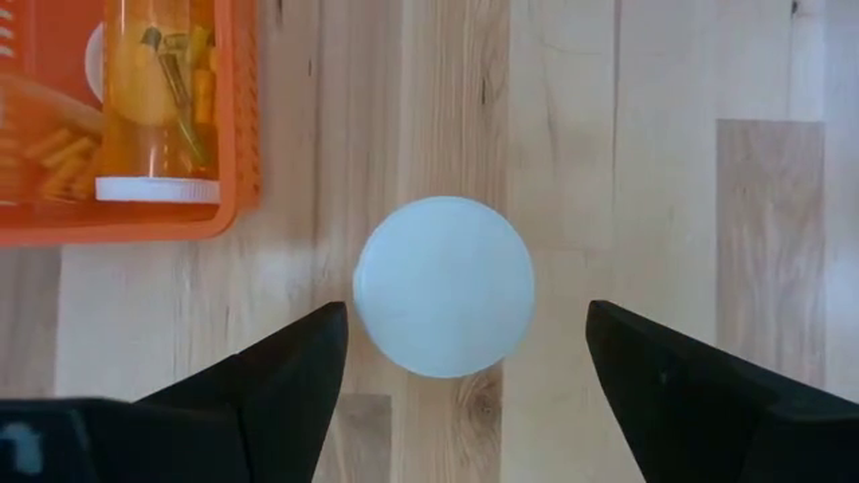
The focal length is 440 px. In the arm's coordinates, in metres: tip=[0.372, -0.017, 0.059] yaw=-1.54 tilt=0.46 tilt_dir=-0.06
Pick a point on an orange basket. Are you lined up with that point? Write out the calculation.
Orange basket: pixel (177, 226)
Where the gripper would land: (473, 320)
Offset right in the picture ≈ -0.077 m
Offset up in the picture ≈ 0.025 m
Picture right, in the arm's axes = (cos(yaw), sin(yaw)) = (cos(-1.54), sin(-1.54)) = (0.031, -1.000)
Picture up, in the arm's axes = (-sin(yaw), cos(yaw)) = (1.000, 0.031)
Move = offset right × picture right + offset up × picture up = -0.077 × (0.031, -1.000) + 0.025 × (1.000, 0.031) = (0.023, 0.078) m
Goal = tip + move = (0.372, -0.017) + (0.023, 0.078) = (0.395, 0.061) m
Distance to move = √(0.023² + 0.078²) = 0.081 m
Lined up (within 0.02 m)? 0.081 ≥ 0.02, so no
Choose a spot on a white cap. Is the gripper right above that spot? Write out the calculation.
White cap: pixel (443, 282)
Where the gripper would land: (473, 320)
Offset right in the picture ≈ -0.007 m
Offset up in the picture ≈ 0.009 m
Picture right, in the arm's axes = (cos(yaw), sin(yaw)) = (cos(-1.54), sin(-1.54)) = (0.031, -1.000)
Picture up, in the arm's axes = (-sin(yaw), cos(yaw)) = (1.000, 0.031)
Move = offset right × picture right + offset up × picture up = -0.007 × (0.031, -1.000) + 0.009 × (1.000, 0.031) = (0.009, 0.007) m
Goal = tip + move = (0.372, -0.017) + (0.009, 0.007) = (0.381, -0.010) m
Distance to move = √(0.009² + 0.007²) = 0.011 m
Lined up (within 0.02 m)? 0.011 < 0.02, so yes
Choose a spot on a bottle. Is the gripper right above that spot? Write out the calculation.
Bottle: pixel (159, 156)
Where the gripper would land: (473, 320)
Offset right in the picture ≈ -0.097 m
Offset up in the picture ≈ 0.051 m
Picture right, in the arm's axes = (cos(yaw), sin(yaw)) = (cos(-1.54), sin(-1.54)) = (0.031, -1.000)
Picture up, in the arm's axes = (-sin(yaw), cos(yaw)) = (1.000, 0.031)
Move = offset right × picture right + offset up × picture up = -0.097 × (0.031, -1.000) + 0.051 × (1.000, 0.031) = (0.048, 0.099) m
Goal = tip + move = (0.372, -0.017) + (0.048, 0.099) = (0.420, 0.082) m
Distance to move = √(0.048² + 0.099²) = 0.110 m
Lined up (within 0.02 m)? 0.110 ≥ 0.02, so no
